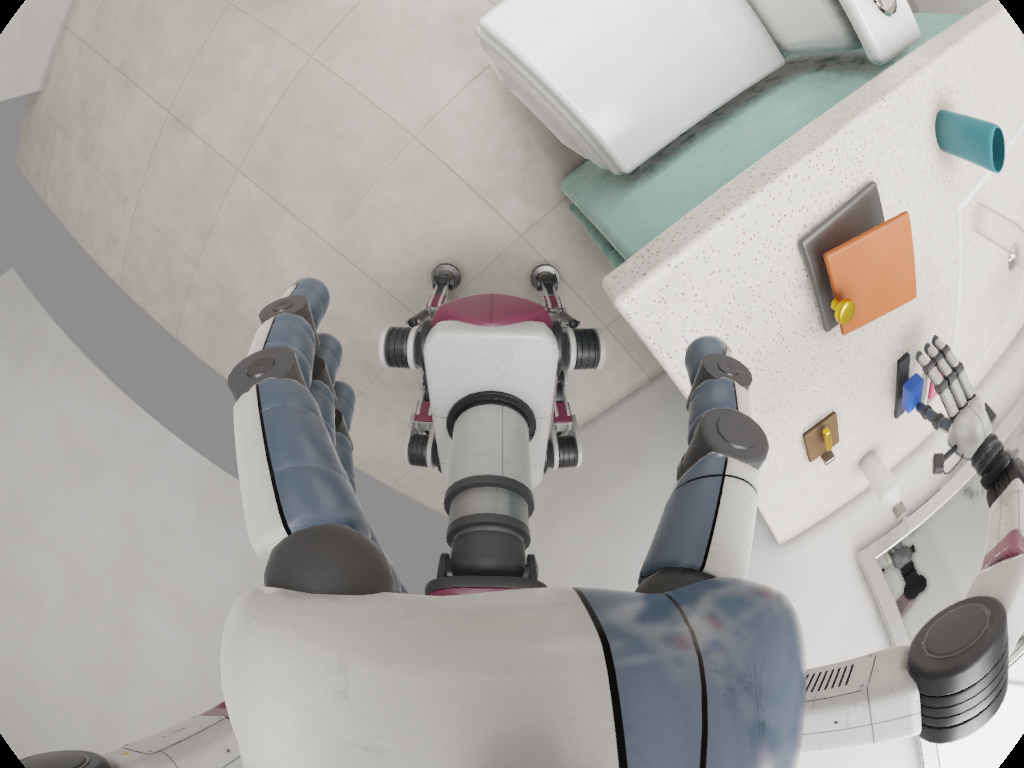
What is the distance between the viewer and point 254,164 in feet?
2.853

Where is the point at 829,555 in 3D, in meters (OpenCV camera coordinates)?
(0.772, 0.417, 0.607)

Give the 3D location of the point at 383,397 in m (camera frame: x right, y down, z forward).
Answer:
(-0.531, 0.056, 1.483)

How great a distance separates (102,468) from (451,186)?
2.364 meters

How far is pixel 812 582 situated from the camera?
0.603 meters

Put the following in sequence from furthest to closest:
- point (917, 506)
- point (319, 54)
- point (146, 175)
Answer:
point (146, 175) → point (319, 54) → point (917, 506)

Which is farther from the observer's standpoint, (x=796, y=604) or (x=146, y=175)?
(x=146, y=175)

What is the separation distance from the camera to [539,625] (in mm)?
31

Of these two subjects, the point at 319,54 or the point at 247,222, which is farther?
the point at 247,222

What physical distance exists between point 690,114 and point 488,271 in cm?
80.0

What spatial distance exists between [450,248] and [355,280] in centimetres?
35.1

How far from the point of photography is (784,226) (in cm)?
27.3

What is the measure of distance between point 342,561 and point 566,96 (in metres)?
0.651

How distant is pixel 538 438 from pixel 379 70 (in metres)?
1.107

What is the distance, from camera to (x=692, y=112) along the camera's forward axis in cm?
46.7

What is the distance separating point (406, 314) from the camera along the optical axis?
1254 mm

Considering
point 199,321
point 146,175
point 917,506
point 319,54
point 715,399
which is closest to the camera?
point 715,399

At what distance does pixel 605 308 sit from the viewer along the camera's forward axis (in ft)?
4.119

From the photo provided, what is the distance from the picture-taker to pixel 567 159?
946 millimetres

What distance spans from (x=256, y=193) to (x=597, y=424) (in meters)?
1.576

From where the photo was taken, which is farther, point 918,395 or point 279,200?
point 279,200

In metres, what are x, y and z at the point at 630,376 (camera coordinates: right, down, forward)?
(0.473, -0.030, 1.441)

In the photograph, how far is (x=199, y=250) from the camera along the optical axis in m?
1.020
